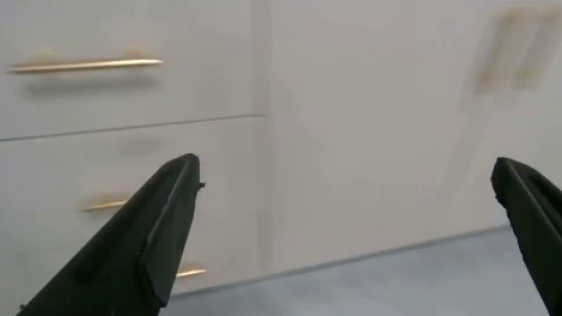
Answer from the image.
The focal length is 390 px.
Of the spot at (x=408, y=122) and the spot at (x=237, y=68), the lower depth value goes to the spot at (x=237, y=68).
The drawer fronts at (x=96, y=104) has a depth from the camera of 19.9 inches.
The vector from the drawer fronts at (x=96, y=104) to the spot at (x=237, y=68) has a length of 7.0 inches.
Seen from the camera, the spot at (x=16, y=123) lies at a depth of 19.7 inches.
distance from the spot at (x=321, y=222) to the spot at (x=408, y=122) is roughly 10.7 inches
